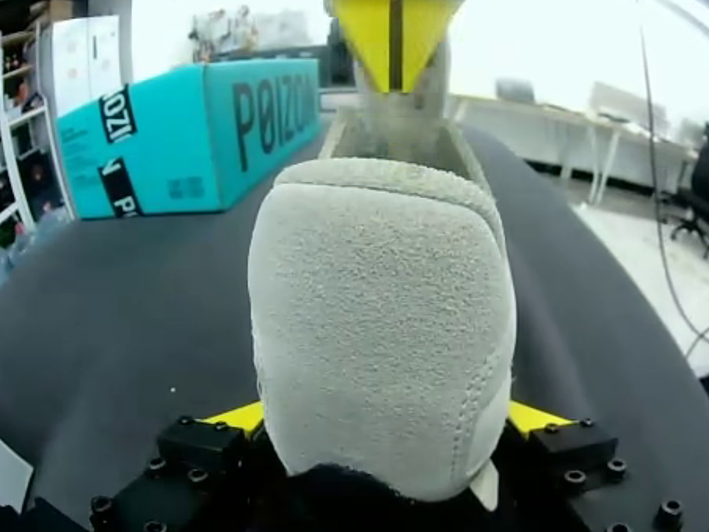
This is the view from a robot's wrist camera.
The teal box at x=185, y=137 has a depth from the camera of 11.2 in.
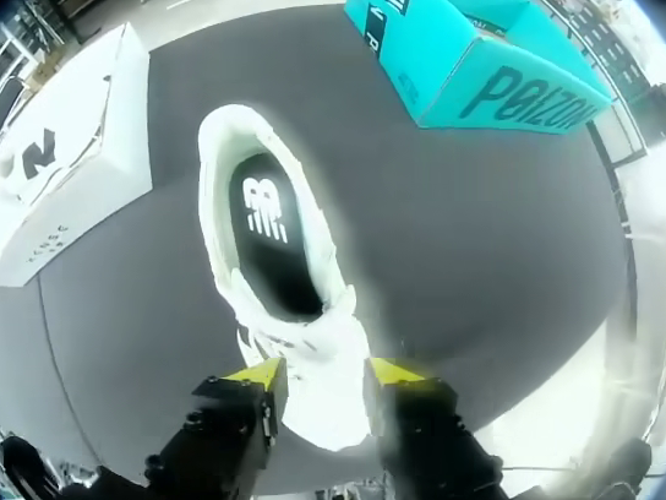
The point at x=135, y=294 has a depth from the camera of 8.8 in.
